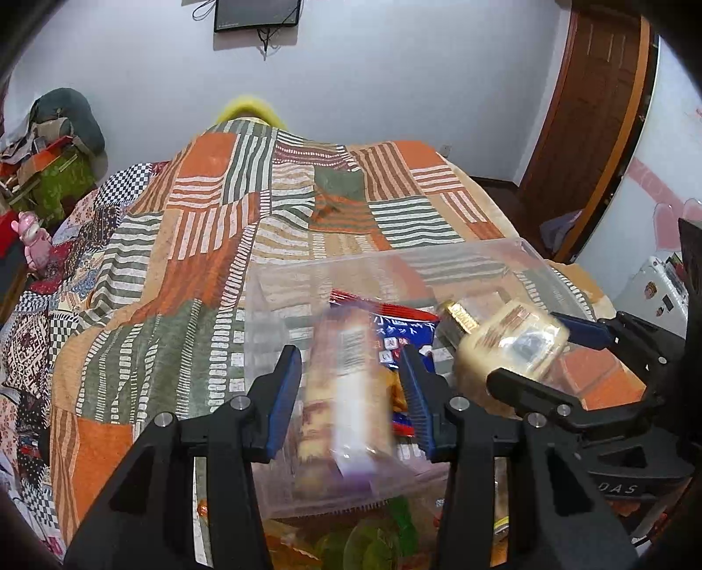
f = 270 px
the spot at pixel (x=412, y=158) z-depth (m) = 0.592
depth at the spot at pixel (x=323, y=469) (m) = 0.080
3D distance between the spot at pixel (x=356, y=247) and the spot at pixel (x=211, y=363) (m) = 0.251
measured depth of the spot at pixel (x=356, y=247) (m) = 0.380
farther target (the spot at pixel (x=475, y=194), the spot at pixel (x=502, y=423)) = spot at pixel (x=475, y=194)
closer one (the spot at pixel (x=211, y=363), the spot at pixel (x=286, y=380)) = spot at pixel (x=286, y=380)
